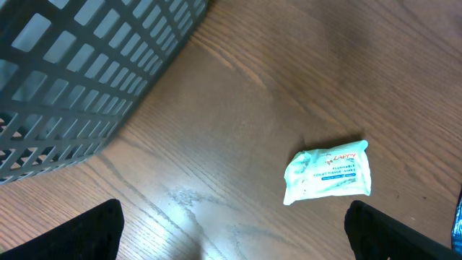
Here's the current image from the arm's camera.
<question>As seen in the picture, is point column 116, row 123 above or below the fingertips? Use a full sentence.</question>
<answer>In the picture, point column 116, row 123 is above the fingertips.</answer>
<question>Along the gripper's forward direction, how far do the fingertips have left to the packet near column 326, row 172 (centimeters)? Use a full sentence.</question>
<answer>Along where the gripper points, the separation between its tips and the packet near column 326, row 172 is 20.6 centimeters.</answer>
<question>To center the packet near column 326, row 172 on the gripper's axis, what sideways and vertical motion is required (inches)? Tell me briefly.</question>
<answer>It's 5.4 inches to the right and 5.1 inches down.</answer>
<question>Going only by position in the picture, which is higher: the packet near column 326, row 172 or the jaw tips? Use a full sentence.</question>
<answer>In the picture, the packet near column 326, row 172 appears higher than the jaw tips.</answer>
